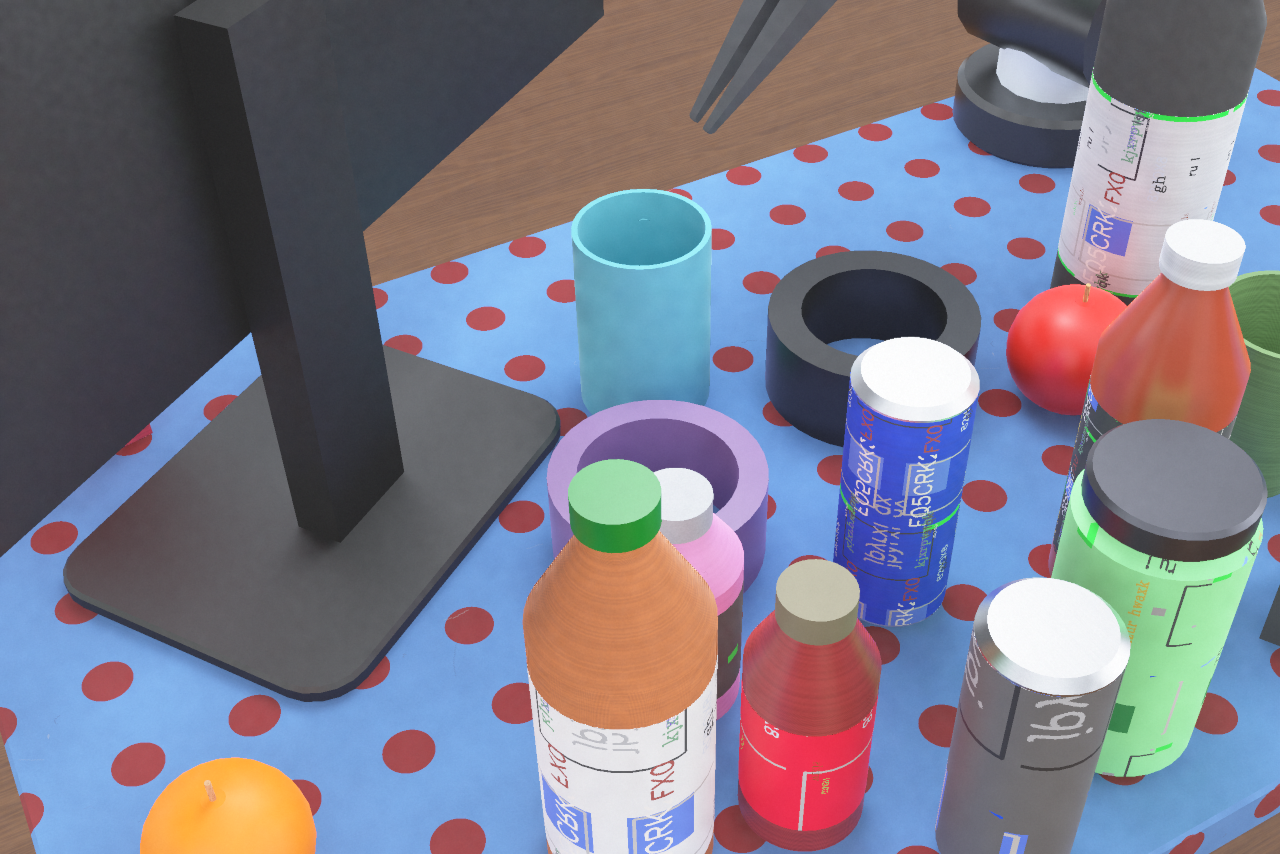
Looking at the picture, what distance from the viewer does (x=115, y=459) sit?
0.80m

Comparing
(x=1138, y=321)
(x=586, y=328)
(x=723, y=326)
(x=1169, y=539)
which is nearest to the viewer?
(x=1169, y=539)

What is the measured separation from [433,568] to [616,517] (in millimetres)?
261

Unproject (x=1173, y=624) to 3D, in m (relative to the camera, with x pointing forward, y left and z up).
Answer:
(0.567, -0.198, -0.073)

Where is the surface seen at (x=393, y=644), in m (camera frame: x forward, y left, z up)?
(0.697, 0.113, -0.099)

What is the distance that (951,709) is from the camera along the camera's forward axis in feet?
2.19

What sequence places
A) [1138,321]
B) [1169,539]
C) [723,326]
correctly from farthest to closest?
[723,326], [1138,321], [1169,539]

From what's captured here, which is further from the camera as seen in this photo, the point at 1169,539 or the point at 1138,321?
the point at 1138,321

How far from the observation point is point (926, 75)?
2.60 m

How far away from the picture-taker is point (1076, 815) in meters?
0.57

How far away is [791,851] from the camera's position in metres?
0.62

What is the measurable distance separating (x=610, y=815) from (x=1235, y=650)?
31.3 centimetres

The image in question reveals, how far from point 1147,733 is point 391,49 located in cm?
44.2

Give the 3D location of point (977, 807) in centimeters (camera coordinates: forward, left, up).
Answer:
(56.7, -12.5, -14.1)

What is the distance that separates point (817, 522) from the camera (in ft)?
2.47

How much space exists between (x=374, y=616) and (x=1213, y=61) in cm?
47.2

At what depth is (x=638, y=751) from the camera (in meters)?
0.53

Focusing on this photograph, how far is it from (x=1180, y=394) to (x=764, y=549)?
0.691ft

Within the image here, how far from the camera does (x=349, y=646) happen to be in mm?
687

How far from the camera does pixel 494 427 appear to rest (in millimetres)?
795

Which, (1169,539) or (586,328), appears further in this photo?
(586,328)

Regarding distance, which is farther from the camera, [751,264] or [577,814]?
[751,264]

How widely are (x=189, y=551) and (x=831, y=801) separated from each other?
1.095ft
